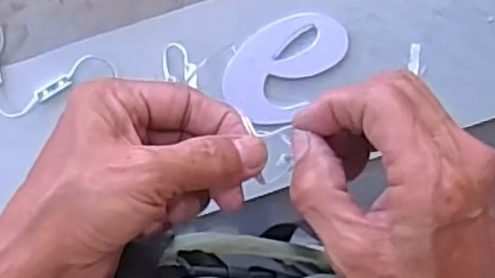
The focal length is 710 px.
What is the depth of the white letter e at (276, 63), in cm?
48.6
